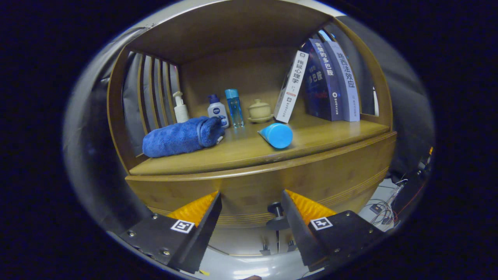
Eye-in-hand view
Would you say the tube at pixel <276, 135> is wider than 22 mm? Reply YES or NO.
YES.
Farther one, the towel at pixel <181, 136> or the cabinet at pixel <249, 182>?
The towel.
